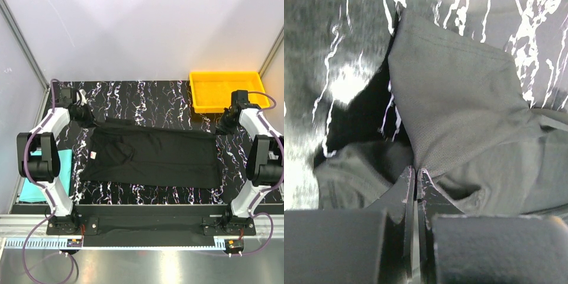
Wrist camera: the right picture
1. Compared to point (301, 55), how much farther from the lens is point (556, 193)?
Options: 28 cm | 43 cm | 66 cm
28 cm
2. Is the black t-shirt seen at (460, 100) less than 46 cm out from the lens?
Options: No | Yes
Yes
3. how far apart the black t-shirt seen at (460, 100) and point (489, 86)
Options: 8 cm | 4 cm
4 cm
